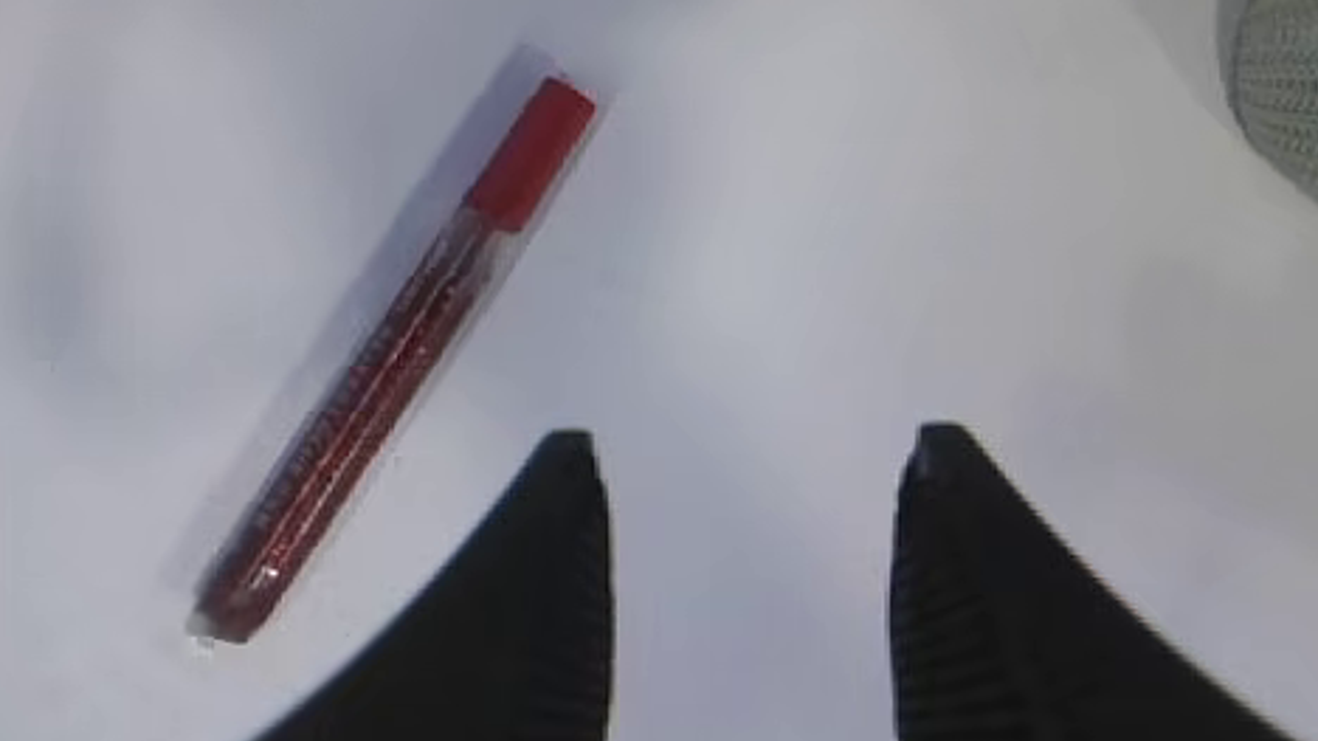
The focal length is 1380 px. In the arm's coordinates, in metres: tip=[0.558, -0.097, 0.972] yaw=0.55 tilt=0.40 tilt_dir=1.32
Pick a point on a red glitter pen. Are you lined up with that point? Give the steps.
Red glitter pen: pixel (375, 387)
Spot straight below the gripper: (483, 181)
Offset right in the image: about -0.022 m
Offset up in the image: about -0.040 m
Image right, in the arm's axes = (cos(yaw), sin(yaw)) = (cos(0.55), sin(0.55)) = (0.853, 0.523)
Image up, in the arm's axes = (-sin(yaw), cos(yaw)) = (-0.523, 0.853)
Move = offset right * image right + offset up * image up = -0.022 * (0.853, 0.523) + (-0.040) * (-0.523, 0.853) = (0.002, -0.046) m
Target = tip + move = (0.558, -0.097) + (0.002, -0.046) = (0.560, -0.143) m
Distance to move = sqrt(0.002^2 + (-0.046)^2) = 0.046 m
Lined up (within 0.02 m)? 0.046 >= 0.02, so no
